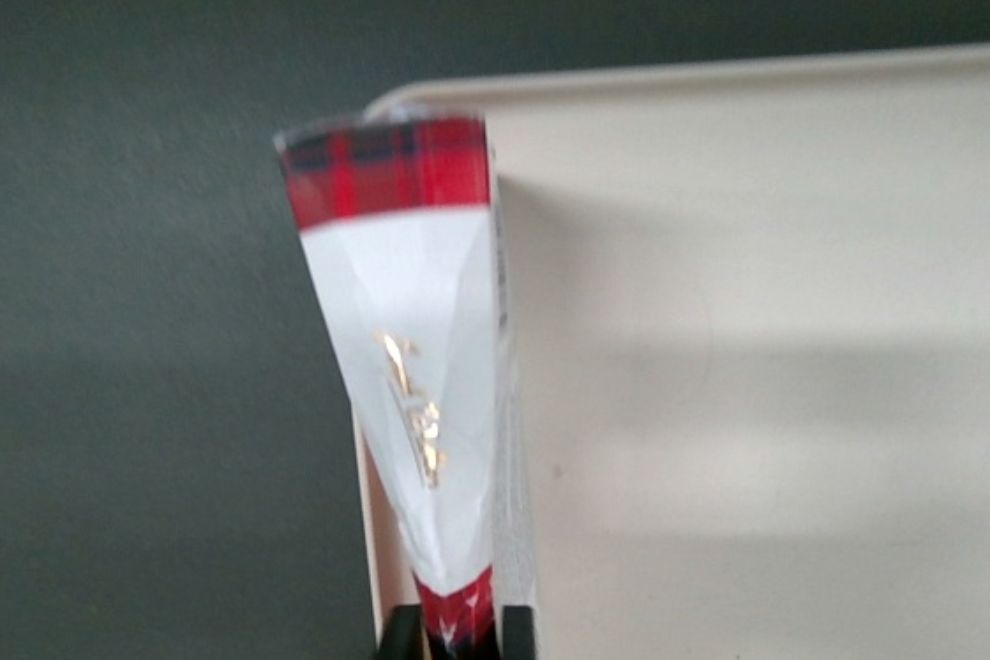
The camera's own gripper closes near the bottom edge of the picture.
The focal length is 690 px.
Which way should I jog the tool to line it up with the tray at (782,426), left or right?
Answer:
Right
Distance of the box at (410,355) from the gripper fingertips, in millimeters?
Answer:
Approximately 74 millimeters
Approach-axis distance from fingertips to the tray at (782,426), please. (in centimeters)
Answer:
Approximately 7.1 centimeters
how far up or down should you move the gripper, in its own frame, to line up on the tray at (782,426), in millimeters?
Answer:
39 millimeters up
